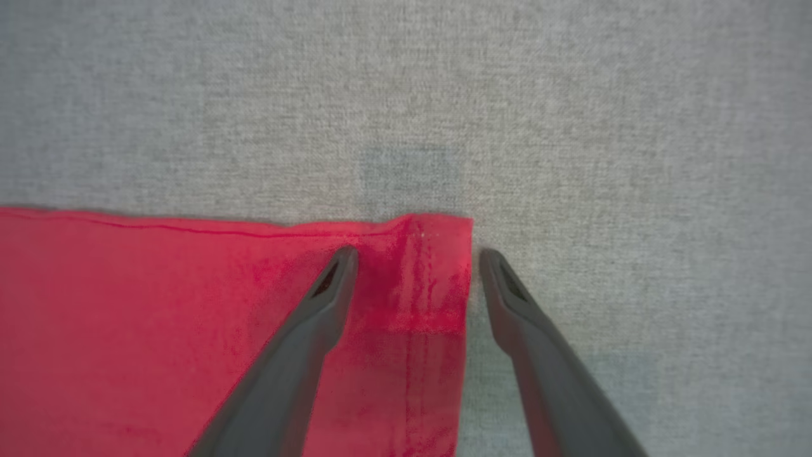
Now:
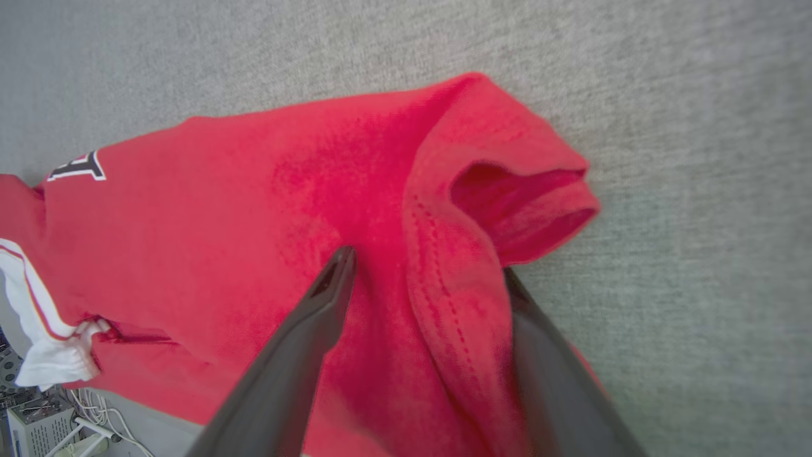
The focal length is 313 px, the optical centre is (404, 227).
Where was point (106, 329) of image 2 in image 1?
out of view
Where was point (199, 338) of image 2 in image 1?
out of view
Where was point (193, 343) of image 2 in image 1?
out of view
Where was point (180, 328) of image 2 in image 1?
out of view
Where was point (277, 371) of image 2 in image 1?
on the gripper
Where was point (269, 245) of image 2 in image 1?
out of view
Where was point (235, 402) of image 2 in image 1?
on the gripper
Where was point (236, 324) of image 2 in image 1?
out of view
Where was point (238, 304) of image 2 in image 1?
out of view
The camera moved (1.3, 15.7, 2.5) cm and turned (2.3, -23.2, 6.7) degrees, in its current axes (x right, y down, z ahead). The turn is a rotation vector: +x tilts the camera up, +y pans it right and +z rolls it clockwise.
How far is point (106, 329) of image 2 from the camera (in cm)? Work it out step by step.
Same point in image 1: out of view, so can't triangulate
Depth ~ 20.1 cm
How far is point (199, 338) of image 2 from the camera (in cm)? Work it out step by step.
Same point in image 1: out of view, so can't triangulate
Depth ~ 15.0 cm
